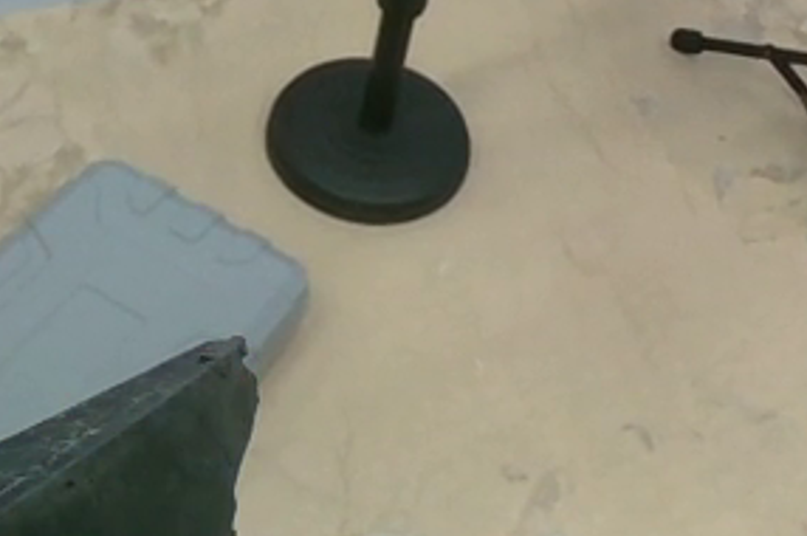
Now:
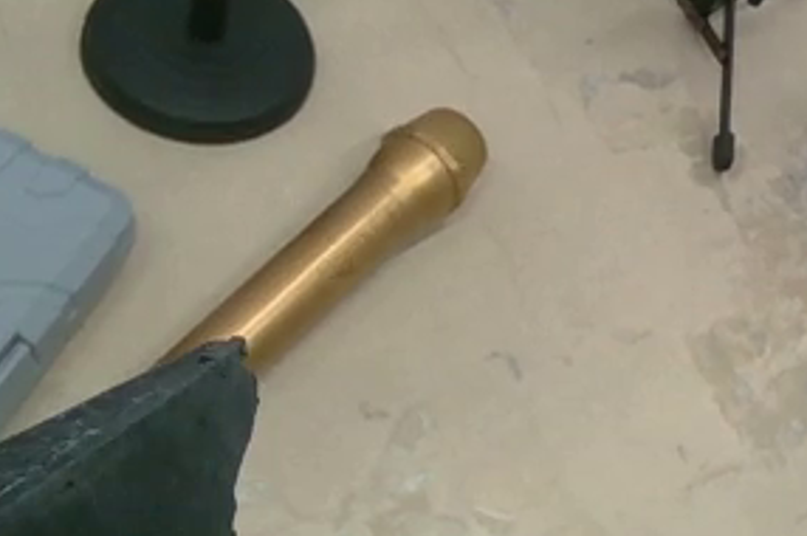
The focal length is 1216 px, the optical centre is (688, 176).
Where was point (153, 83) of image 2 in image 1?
[328, 167]
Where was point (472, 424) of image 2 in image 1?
[606, 491]
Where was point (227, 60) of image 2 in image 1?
[393, 149]
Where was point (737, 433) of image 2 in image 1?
out of view
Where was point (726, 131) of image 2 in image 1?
out of view
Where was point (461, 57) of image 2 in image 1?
[603, 151]
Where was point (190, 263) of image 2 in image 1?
[354, 331]
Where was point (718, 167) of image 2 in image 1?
out of view
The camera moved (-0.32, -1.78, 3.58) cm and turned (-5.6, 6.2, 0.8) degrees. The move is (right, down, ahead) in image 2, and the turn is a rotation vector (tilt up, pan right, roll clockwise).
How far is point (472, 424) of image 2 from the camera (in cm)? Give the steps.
Match in image 1: (606, 491)
Lens distortion: small
Corrected for the turn = (606, 491) rotated by (5.6, -6.2, -0.8) degrees = (479, 372)
Disparity in y = 372 - 424 = -52 px
Pixels from centre = 372 - 176 = 196 px
Depth = (focal length × move down - pixels from centre × move ahead) / disparity = (1216 × (-1.78) - 196 × 3.58) / (-52) = (-2164.48 - 701.68) / (-52) = -2866.16 / (-52) = 55.1 cm
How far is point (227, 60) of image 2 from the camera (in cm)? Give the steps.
Match in image 1: (393, 149)
Lens distortion: small
Corrected for the turn = (393, 149) rotated by (5.6, -6.2, -0.8) degrees = (245, 32)
Disparity in y = 32 - 60 = -28 px
Pixels from centre = 32 - 176 = -144 px
Depth = (focal length × move down - pixels from centre × move ahead) / disparity = (1216 × (-1.78) - (-144) × 3.58) / (-28) = (-2164.48 - (-515.52)) / (-28) = -1648.96 / (-28) = 58.9 cm
